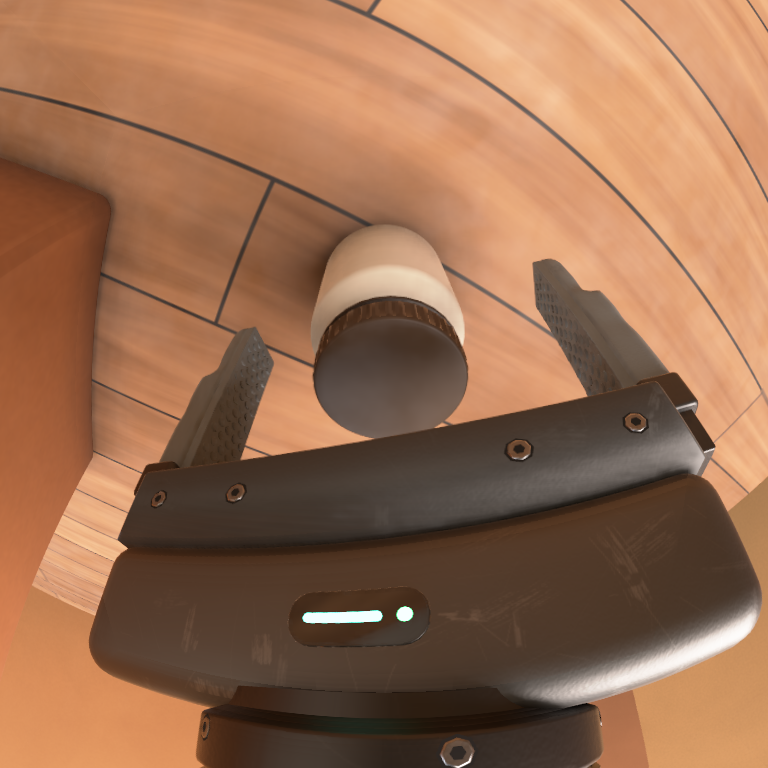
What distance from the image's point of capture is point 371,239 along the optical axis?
158 mm

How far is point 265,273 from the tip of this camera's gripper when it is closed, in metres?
0.084

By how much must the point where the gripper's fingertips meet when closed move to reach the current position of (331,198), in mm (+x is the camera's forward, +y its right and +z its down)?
(21, -29, -60)

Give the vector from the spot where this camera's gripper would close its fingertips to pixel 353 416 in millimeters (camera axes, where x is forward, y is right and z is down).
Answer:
(-16, -14, 39)

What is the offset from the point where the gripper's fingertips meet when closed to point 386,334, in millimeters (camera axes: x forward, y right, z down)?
(-35, -3, 13)

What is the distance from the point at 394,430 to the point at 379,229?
0.301 ft

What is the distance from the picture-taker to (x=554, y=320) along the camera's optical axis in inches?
4.80

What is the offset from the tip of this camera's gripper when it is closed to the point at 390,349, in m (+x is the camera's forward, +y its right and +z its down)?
(-0.032, -0.002, 0.017)

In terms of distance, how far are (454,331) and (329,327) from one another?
42mm

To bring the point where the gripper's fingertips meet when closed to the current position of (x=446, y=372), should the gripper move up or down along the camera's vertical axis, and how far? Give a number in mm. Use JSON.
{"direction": "down", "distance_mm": 24}

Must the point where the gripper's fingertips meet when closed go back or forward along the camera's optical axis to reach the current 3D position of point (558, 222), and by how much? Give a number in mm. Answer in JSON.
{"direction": "forward", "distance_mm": 28}

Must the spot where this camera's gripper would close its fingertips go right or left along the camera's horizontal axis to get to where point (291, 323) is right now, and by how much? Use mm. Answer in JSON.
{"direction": "left", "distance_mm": 55}

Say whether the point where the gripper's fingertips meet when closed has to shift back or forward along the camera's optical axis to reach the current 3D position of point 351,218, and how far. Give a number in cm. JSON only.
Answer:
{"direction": "forward", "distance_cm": 2.7}

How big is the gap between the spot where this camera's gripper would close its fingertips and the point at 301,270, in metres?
0.070

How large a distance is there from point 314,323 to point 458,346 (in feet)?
0.180

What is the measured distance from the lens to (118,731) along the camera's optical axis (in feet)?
1.943

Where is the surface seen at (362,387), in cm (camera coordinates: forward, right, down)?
(12.7, -0.7, 0.1)

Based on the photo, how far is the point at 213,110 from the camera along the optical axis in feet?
0.455

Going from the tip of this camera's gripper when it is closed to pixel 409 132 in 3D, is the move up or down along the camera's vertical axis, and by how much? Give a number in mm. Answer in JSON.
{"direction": "up", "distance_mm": 86}

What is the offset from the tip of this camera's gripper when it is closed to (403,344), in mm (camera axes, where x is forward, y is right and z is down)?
(-33, 2, 16)
